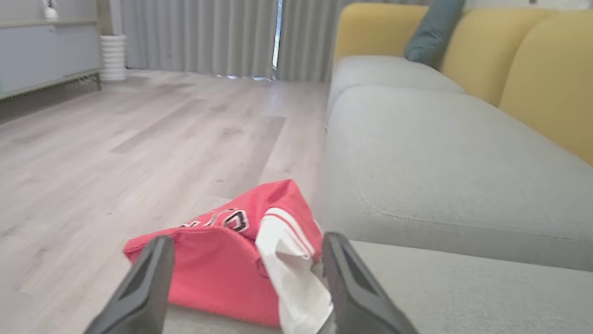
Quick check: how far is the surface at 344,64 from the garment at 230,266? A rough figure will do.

about 2.2 m

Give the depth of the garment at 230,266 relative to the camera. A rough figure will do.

about 0.3 m

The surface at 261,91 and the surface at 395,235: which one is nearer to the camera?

the surface at 395,235

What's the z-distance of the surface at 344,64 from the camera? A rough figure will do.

about 2.4 m

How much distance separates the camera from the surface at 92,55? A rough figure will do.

about 2.7 m

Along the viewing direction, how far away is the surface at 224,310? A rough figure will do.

about 0.3 m

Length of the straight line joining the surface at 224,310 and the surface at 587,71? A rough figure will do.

about 1.2 m

